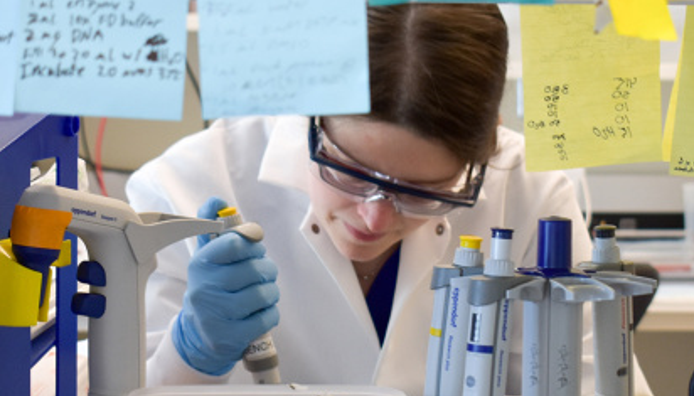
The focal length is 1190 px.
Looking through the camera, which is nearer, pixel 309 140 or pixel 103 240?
pixel 103 240

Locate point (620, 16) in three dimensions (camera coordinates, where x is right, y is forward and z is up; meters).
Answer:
(0.18, 0.79, 0.12)

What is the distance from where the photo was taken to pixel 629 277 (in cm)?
100

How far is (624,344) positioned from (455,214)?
1007mm

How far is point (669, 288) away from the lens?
329 cm

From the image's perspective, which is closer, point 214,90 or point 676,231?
point 214,90

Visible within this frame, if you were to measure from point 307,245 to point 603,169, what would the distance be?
1.77 metres

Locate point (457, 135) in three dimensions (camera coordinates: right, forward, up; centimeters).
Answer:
(14, 154, 8)

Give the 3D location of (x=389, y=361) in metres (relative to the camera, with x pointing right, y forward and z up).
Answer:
(0.07, 1.93, -0.27)

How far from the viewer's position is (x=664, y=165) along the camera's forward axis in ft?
11.6

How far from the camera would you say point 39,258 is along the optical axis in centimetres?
104

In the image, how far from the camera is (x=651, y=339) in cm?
314

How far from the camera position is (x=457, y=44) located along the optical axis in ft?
5.10

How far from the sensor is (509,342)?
102 centimetres

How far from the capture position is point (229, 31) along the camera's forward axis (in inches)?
31.3

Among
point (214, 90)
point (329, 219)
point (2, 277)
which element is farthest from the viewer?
point (329, 219)

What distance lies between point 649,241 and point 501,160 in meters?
1.59

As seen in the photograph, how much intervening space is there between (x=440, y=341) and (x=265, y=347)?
442 mm

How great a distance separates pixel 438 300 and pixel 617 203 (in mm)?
2653

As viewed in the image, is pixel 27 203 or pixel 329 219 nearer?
pixel 27 203

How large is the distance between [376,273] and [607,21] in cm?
125

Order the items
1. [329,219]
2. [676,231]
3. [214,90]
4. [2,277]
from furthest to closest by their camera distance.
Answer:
[676,231], [329,219], [2,277], [214,90]

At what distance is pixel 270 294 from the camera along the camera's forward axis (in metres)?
1.52
